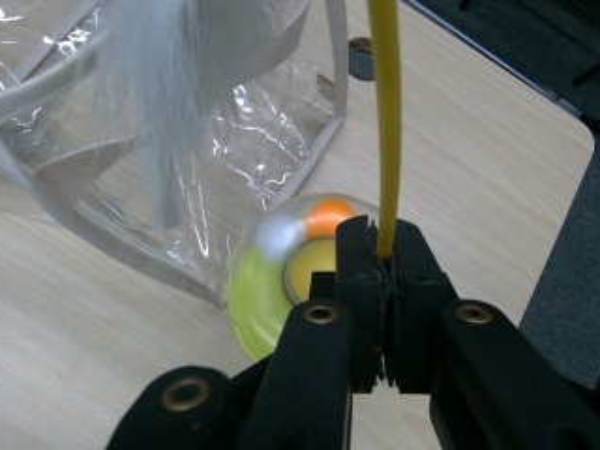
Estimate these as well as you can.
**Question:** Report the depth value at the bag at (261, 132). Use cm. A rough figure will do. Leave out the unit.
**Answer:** 36

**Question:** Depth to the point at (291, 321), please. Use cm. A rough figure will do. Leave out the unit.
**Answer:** 7

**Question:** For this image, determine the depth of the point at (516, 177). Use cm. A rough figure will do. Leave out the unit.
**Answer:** 38

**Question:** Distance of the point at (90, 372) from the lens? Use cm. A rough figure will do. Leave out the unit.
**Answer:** 31

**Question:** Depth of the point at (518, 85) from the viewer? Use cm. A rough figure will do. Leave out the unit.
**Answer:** 40

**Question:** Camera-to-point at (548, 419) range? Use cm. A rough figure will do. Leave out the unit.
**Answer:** 5

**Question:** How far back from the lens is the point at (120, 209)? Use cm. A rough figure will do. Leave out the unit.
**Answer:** 34

